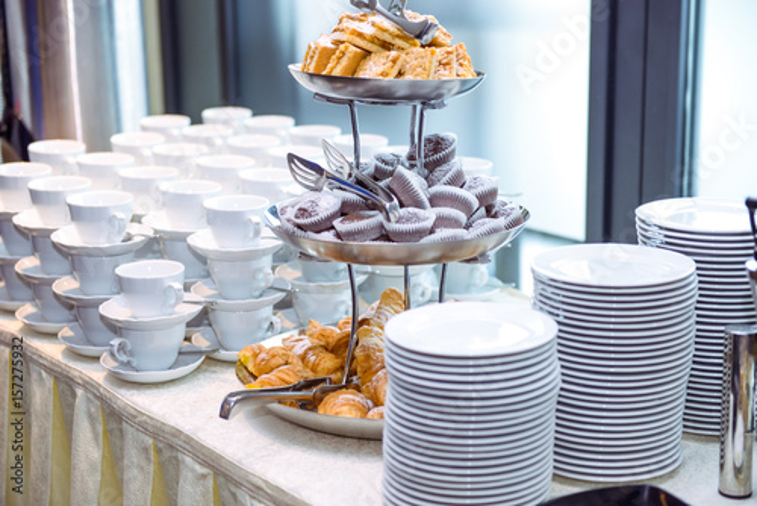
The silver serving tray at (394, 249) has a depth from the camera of 1.75 m.
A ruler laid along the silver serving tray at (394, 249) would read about 0.29 m.
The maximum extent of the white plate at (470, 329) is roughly 0.19 m.
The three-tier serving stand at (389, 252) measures 0.36 m across.
